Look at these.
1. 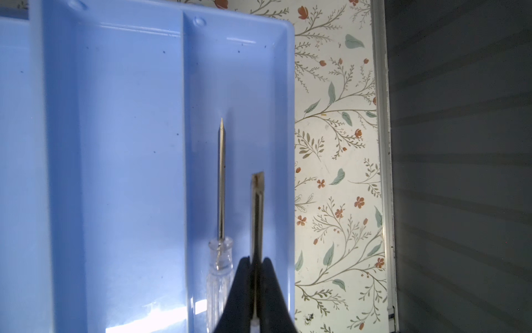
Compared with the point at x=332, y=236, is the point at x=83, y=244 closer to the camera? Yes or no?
Yes.
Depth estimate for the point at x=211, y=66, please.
11.8 cm.
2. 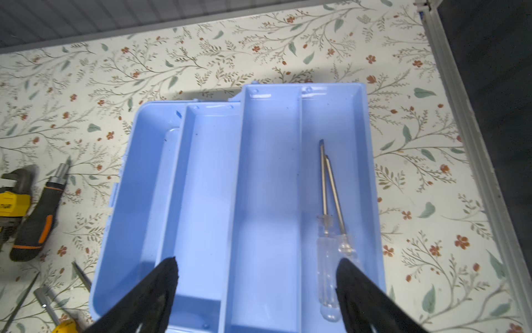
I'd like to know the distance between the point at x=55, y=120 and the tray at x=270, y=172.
49.3 cm.
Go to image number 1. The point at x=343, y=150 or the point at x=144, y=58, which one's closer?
The point at x=144, y=58.
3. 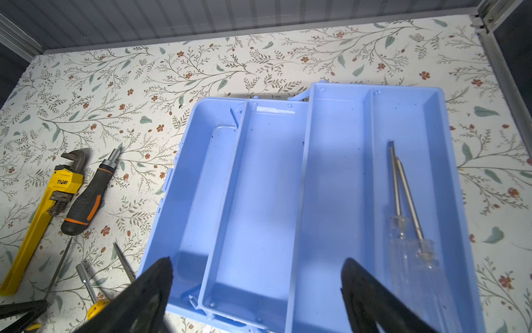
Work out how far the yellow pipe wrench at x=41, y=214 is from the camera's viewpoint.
34.2 cm.
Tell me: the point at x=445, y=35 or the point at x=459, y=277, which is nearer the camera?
The point at x=459, y=277.
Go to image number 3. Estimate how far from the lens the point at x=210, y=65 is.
42.7 cm.
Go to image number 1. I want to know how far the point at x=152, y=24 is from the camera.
10.4 cm.
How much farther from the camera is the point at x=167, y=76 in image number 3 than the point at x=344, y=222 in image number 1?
17.0 cm.
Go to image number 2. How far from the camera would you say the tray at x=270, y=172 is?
19.1 cm.
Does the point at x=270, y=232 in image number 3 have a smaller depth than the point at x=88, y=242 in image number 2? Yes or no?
Yes.
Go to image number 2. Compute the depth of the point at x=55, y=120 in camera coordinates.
39.4 cm.
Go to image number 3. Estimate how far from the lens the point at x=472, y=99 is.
30.1 cm.
